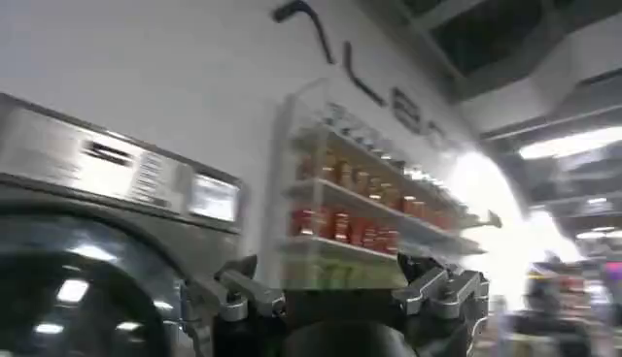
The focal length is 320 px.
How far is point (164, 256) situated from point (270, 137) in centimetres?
142.0

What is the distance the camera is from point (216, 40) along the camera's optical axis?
5.970 feet

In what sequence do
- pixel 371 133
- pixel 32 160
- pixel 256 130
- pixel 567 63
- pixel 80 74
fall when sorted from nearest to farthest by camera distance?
1. pixel 32 160
2. pixel 80 74
3. pixel 256 130
4. pixel 371 133
5. pixel 567 63

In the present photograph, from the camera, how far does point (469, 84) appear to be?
4285mm

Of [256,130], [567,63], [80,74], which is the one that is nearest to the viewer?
[80,74]

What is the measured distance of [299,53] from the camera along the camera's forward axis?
2.32 m

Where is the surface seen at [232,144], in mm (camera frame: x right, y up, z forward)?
(-449, 223, 1760)

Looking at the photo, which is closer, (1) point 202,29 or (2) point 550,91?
(1) point 202,29

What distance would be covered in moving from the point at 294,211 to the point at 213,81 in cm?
85.1

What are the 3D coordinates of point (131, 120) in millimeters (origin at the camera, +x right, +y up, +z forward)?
(-807, 283, 1409)

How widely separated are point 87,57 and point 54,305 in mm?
1224

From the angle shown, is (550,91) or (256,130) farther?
(550,91)

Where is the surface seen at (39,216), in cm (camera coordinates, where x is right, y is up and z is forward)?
(-43.0, -5.0, 49.7)

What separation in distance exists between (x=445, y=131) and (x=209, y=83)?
3.18 meters

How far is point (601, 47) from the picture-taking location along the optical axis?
3683 millimetres

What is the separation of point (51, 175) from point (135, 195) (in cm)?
12.6

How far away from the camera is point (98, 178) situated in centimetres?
55.0

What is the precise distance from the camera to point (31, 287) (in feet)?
1.59

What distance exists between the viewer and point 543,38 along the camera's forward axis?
12.288 ft

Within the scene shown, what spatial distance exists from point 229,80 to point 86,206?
1448 millimetres

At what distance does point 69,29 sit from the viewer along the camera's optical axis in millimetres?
1307

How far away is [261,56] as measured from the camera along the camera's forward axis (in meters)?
2.05

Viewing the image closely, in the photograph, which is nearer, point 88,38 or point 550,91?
point 88,38
